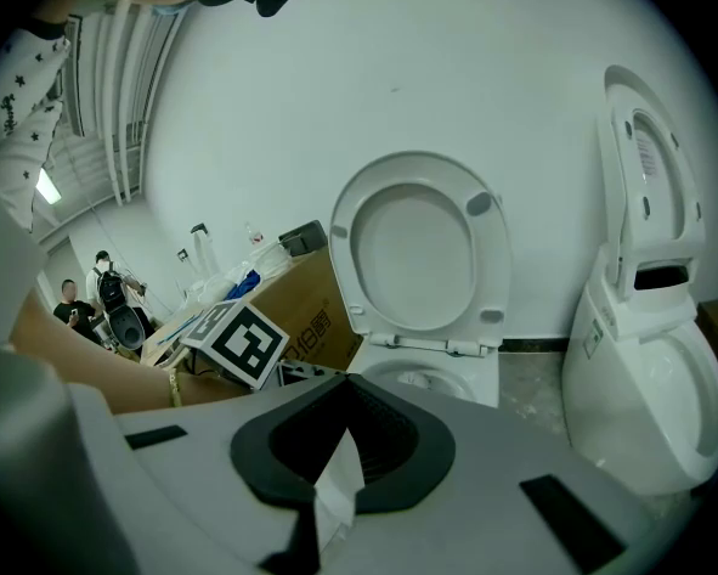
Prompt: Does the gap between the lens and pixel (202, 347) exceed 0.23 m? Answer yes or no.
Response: No.

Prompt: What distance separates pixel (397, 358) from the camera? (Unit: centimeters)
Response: Depth: 45 cm.

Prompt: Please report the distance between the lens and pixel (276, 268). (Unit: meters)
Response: About 0.56 m from the camera.

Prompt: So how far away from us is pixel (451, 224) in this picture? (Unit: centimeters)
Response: It's about 29 cm away.

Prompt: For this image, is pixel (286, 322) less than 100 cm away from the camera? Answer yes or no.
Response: Yes.

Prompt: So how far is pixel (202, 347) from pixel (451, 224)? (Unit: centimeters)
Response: Estimated: 37 cm.

